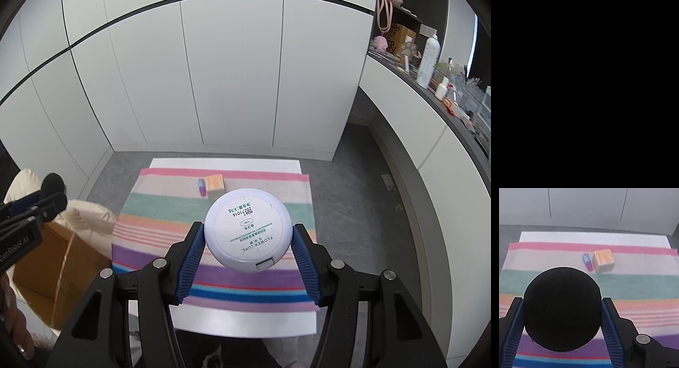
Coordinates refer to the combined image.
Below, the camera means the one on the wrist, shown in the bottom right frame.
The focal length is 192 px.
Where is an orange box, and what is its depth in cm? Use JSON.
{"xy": [603, 260], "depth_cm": 53.6}
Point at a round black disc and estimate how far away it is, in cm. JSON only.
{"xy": [561, 307], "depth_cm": 11.1}
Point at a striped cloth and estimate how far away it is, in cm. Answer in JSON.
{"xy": [640, 290], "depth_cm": 52.1}
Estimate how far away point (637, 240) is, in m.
0.639
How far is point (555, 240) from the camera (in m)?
0.645
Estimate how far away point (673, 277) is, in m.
0.542
